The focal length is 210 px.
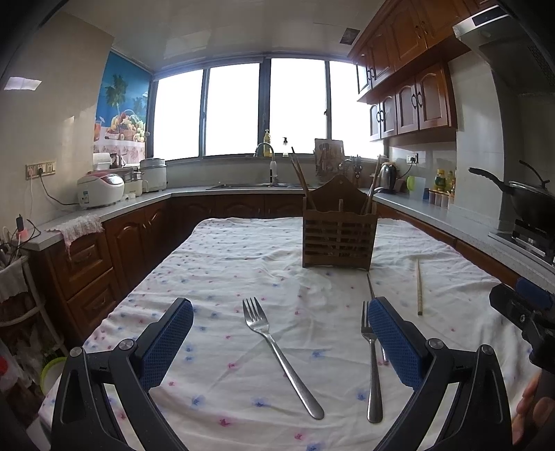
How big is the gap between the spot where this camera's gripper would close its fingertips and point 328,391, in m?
0.13

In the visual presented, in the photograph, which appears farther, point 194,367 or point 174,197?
point 174,197

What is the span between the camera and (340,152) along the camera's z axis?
5.627ft

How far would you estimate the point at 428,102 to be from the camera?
0.85 meters

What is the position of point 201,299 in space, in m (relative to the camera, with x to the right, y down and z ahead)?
(-0.125, 0.097, 0.307)

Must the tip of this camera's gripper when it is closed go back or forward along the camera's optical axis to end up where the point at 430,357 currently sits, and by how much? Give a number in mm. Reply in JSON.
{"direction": "back", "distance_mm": 76}

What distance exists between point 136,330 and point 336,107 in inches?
93.14

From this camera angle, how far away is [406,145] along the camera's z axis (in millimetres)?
1612

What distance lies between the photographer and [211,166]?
77.00 inches

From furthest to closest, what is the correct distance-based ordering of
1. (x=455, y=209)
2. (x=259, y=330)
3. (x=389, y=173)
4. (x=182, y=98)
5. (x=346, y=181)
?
1. (x=182, y=98)
2. (x=389, y=173)
3. (x=455, y=209)
4. (x=346, y=181)
5. (x=259, y=330)

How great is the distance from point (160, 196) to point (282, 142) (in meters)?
1.21

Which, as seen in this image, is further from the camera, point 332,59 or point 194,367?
point 332,59

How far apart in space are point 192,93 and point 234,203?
1.54m

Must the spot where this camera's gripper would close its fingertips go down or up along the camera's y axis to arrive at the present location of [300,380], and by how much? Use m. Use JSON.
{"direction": "down", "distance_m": 0.107}

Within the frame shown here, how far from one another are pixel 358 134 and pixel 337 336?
2.23 metres

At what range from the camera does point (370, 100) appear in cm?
160.9

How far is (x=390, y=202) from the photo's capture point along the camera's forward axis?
105.2 cm

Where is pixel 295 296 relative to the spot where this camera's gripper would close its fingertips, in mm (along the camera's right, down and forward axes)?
(23, 57, 195)

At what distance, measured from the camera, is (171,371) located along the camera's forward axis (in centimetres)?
17.2

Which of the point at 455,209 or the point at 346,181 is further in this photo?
the point at 455,209

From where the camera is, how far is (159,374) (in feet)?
0.20

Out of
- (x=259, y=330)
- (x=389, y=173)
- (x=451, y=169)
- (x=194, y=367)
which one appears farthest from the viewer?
(x=389, y=173)

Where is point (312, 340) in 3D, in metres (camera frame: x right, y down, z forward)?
(0.038, 0.123, 0.233)

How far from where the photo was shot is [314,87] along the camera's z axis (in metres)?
1.83

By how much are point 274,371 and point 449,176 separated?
1.53 metres

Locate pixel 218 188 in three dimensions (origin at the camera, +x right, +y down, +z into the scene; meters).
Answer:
(-0.514, -0.408, 1.680)

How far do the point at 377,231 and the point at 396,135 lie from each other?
116.6 cm
